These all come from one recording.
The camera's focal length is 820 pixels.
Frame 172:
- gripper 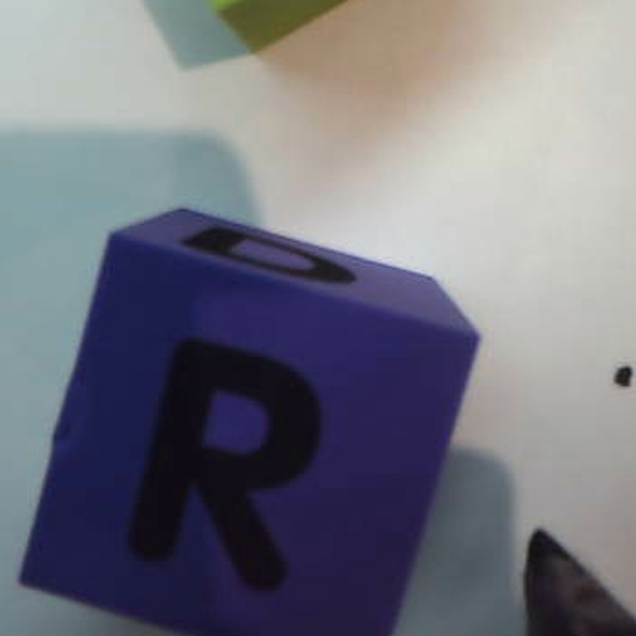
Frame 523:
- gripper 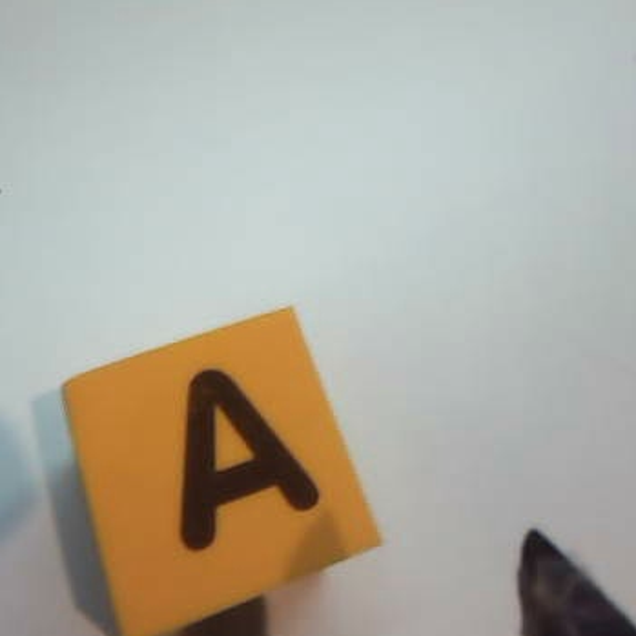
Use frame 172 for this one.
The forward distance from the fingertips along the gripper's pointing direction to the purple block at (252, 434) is 2.1 centimetres.
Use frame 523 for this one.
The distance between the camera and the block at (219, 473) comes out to 15.5 centimetres.
